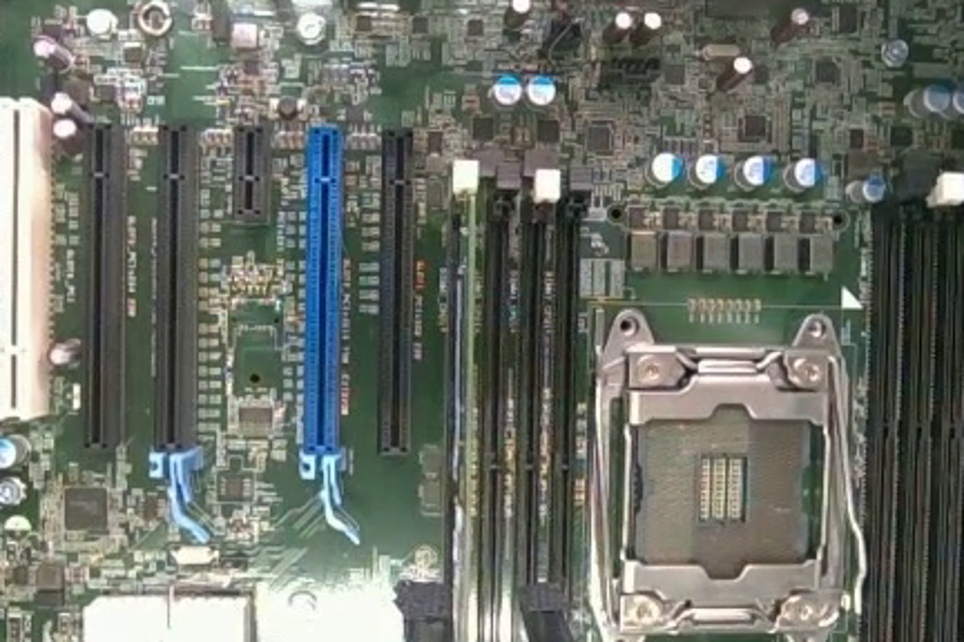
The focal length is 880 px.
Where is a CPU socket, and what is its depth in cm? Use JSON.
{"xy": [719, 489], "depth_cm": 25.5}
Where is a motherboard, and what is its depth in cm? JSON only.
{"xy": [485, 284], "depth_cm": 25.2}
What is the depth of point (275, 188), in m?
0.25
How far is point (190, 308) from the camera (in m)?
0.25
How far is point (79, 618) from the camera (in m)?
0.25
